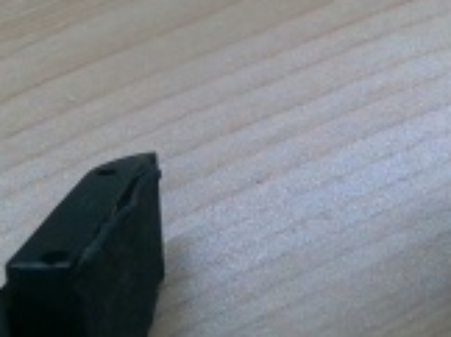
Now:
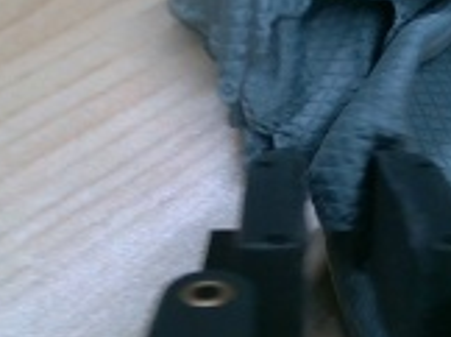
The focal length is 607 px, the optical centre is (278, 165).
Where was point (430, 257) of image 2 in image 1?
on the gripper
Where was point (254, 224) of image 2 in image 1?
on the gripper
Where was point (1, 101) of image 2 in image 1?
out of view
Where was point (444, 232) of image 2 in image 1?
on the gripper
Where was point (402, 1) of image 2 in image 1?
out of view
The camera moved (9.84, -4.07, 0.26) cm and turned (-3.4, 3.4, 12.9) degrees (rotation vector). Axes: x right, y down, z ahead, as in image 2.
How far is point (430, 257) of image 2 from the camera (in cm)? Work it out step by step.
Same point in image 1: it moves with the camera, so can't triangulate
Estimated depth ~ 7.2 cm
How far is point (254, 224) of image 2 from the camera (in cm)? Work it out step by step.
Same point in image 1: it moves with the camera, so can't triangulate
Estimated depth ~ 8.0 cm
